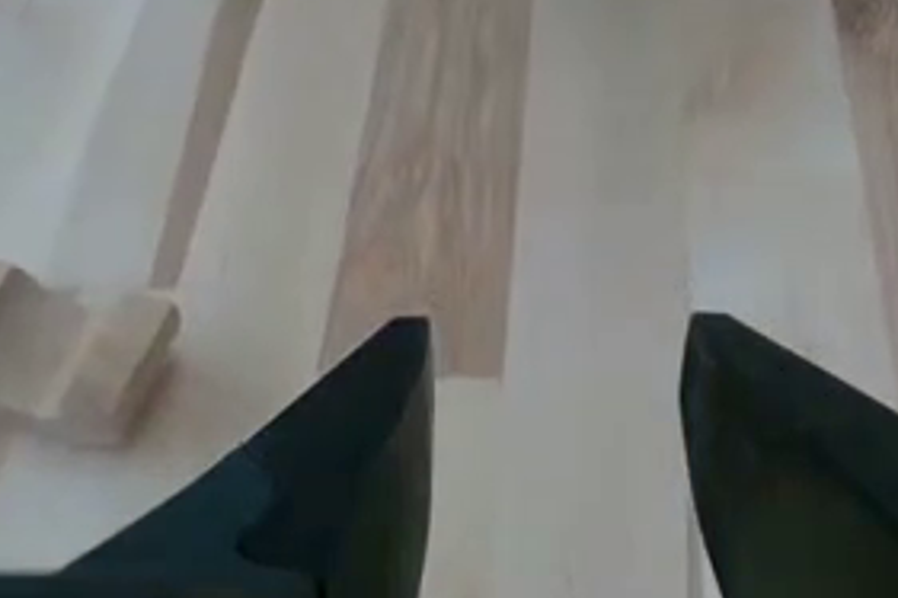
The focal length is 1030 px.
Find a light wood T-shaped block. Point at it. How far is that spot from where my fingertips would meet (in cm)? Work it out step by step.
Where the fingertips would meet: at (558, 357), depth ≈ 10.9 cm
Light wood T-shaped block: at (52, 359), depth ≈ 24.5 cm
Ahead = object depth - fingertip depth = 24.5 - 10.9 = 13.6 cm
Right of the fingertips ≈ -10.8 cm
Down from the fingertips ≈ 2.4 cm
Total distance = sqrt(ahead^2 + right^2 + down^2) = sqrt(13.6^2 + (-10.8)^2 + 2.4^2) = 17.5 cm
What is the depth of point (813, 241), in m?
0.25
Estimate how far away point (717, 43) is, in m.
0.29
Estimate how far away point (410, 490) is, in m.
0.09
